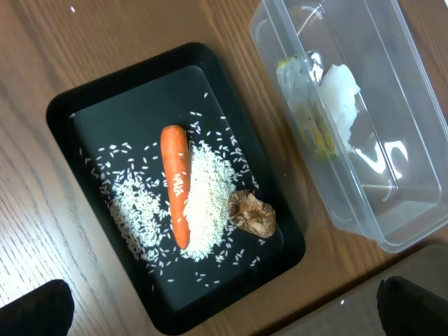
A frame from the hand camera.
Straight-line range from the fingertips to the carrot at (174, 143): 27cm.
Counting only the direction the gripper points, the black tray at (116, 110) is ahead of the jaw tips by 29cm.
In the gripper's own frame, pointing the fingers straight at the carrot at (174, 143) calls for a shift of 6cm to the left and 5cm down.
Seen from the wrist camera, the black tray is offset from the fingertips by 12cm to the left.
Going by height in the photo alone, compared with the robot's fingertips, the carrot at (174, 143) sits higher.
